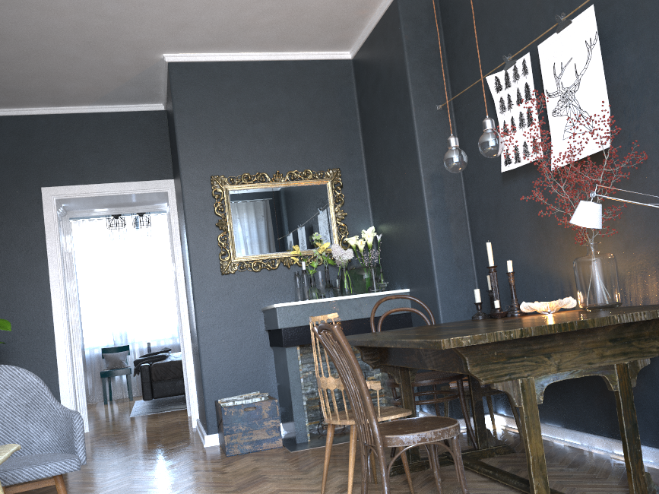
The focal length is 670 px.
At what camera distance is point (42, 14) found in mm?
4438

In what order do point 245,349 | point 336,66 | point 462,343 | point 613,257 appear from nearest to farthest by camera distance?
point 462,343 → point 613,257 → point 245,349 → point 336,66

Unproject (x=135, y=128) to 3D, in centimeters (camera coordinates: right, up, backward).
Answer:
(-179, 109, -629)

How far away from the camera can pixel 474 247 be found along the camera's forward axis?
4.48 m

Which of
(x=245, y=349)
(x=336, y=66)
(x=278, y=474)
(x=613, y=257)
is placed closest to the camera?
(x=613, y=257)

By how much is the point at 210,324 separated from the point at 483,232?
216cm

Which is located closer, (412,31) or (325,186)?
(412,31)

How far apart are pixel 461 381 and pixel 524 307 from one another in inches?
26.3

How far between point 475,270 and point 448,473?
1.60 m

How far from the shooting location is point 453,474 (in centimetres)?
325

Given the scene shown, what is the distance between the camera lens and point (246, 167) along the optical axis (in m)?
5.33

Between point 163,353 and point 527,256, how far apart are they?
19.0 ft

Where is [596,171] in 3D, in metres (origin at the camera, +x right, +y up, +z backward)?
(1.15, 0.32, -2.88)

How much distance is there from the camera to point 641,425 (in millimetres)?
3039

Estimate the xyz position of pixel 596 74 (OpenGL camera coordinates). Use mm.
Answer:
(1190, 771, -3007)

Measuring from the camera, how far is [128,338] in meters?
10.4

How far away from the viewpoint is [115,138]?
6240 millimetres

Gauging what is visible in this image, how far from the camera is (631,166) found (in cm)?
297

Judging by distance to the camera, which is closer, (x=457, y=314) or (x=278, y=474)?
(x=278, y=474)

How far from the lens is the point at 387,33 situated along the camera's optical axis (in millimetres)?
4855

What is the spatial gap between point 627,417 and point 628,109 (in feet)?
4.49

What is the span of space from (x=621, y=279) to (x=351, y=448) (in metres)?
1.46

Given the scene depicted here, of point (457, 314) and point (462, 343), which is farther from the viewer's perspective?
point (457, 314)
